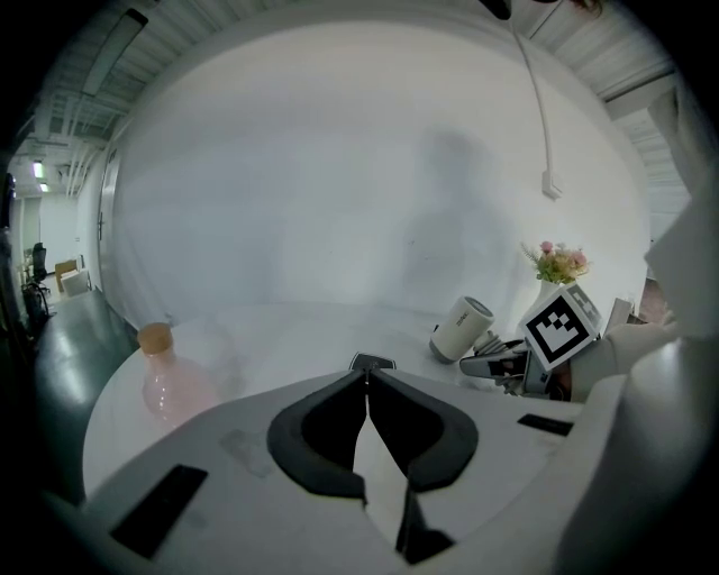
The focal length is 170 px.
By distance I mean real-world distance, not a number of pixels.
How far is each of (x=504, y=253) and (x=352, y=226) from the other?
0.51 meters

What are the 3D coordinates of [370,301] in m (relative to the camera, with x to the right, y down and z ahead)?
(0.026, 0.046, 0.538)

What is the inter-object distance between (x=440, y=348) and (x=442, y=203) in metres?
0.41

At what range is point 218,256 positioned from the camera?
54.7 cm

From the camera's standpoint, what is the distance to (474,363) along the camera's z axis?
211mm

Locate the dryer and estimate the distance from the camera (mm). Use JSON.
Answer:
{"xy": [457, 327], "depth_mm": 252}

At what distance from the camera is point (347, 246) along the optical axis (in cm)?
50.4

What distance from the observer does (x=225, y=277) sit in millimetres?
566

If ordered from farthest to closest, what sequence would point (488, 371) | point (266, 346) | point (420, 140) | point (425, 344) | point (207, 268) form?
point (207, 268), point (420, 140), point (425, 344), point (266, 346), point (488, 371)

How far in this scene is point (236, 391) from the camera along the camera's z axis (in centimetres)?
15.8

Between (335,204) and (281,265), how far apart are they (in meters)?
0.27

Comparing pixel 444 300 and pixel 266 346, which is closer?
pixel 266 346

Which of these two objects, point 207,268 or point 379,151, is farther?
point 207,268

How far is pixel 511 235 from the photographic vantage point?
44.9 centimetres

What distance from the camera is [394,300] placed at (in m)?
0.53

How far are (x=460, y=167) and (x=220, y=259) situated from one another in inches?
35.64

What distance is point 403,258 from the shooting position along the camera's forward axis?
50.1 cm

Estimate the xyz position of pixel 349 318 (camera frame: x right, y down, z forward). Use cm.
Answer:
(-3.0, 7.8, 41.5)
